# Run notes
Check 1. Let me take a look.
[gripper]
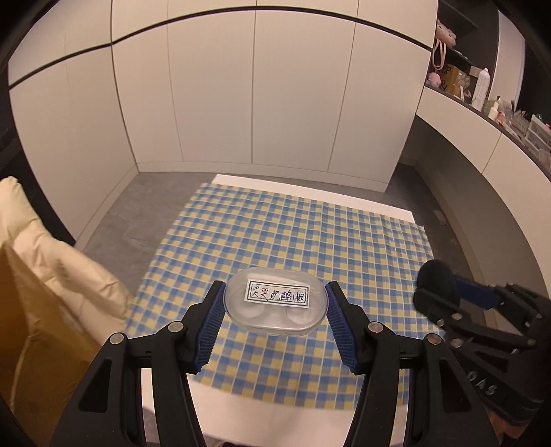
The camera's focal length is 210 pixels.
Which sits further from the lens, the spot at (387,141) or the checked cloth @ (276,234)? The spot at (387,141).
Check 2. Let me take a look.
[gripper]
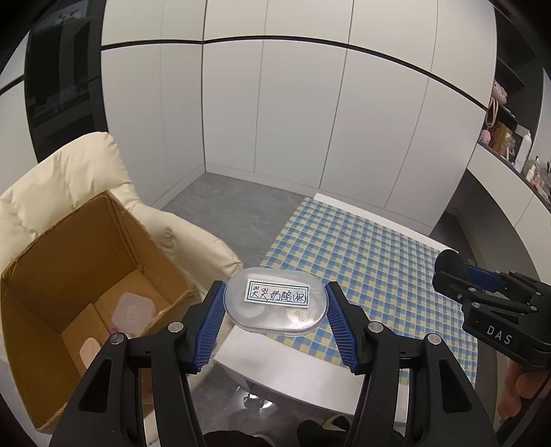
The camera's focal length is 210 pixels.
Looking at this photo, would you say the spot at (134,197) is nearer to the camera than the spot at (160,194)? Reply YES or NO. YES.
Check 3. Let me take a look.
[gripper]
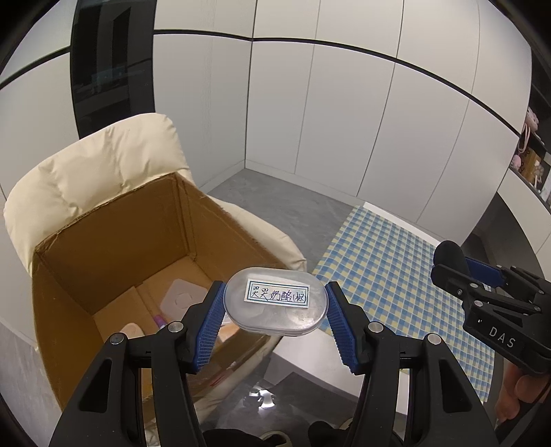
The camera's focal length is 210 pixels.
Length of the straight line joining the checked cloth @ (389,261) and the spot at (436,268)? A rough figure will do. Approximately 36 centimetres.
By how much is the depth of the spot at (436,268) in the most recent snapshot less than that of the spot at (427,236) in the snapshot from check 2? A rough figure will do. 114 centimetres.
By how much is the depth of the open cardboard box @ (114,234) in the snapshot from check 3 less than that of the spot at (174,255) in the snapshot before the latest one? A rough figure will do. 12 centimetres.
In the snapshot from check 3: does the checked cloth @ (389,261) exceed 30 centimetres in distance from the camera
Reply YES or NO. YES.
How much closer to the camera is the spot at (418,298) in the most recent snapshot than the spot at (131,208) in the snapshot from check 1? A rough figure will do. 70 centimetres.
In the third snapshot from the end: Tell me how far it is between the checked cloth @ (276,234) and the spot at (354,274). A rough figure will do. Approximately 17 centimetres.
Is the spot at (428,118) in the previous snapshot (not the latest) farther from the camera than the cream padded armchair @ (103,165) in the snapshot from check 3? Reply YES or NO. YES.
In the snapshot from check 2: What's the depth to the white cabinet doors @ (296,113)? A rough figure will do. Approximately 110 centimetres.
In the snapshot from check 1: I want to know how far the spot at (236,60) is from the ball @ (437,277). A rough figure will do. Approximately 115 centimetres.
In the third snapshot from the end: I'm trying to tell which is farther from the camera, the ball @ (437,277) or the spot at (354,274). The spot at (354,274).
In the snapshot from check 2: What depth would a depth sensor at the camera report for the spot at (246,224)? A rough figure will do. Approximately 120 centimetres.
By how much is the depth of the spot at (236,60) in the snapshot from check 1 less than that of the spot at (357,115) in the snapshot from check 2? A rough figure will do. 20 centimetres.
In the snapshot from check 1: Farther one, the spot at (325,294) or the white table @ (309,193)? The white table @ (309,193).
